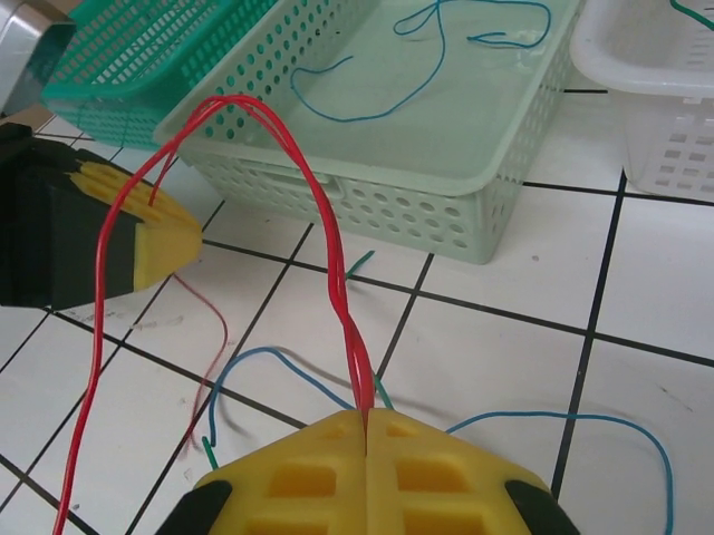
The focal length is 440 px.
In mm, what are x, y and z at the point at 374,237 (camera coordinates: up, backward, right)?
(24, -305, 12)

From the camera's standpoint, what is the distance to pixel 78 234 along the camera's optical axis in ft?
0.612

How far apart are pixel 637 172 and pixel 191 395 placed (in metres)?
0.300

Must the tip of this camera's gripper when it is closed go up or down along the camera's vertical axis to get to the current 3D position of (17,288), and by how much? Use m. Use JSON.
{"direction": "up", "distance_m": 0.027}

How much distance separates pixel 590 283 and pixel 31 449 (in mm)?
373

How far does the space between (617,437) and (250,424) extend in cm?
19.2

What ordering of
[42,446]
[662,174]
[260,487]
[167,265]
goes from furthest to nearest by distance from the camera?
[42,446]
[662,174]
[167,265]
[260,487]

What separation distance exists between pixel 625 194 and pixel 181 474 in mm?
315

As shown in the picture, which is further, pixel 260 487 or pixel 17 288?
pixel 17 288

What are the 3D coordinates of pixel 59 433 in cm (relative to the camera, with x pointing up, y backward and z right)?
(-11.0, -29.8, -20.3)

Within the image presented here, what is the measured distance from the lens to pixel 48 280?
7.59 inches

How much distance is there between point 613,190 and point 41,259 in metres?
0.313

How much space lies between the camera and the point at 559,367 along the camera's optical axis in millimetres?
225

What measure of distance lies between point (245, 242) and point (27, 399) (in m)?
0.198

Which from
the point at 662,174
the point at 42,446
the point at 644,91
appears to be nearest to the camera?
the point at 644,91

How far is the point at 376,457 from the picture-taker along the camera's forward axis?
0.069m

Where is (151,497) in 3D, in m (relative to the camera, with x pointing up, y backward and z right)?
(-0.130, -0.252, -0.119)

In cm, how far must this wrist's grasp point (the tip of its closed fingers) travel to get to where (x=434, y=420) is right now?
14.8

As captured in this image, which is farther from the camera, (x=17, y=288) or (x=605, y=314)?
(x=605, y=314)

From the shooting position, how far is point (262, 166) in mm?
273

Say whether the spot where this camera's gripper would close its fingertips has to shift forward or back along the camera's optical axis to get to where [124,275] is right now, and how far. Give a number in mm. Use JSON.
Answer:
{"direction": "forward", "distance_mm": 107}

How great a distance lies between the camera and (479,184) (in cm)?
20.0

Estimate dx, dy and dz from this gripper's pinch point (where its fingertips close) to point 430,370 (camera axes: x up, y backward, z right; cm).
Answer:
(-2.0, -15.2, 3.9)

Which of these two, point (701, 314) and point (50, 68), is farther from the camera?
point (701, 314)

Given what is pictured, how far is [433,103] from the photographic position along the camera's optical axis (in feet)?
1.220

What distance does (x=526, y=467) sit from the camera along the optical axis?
0.672 ft

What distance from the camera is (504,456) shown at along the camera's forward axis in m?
0.212
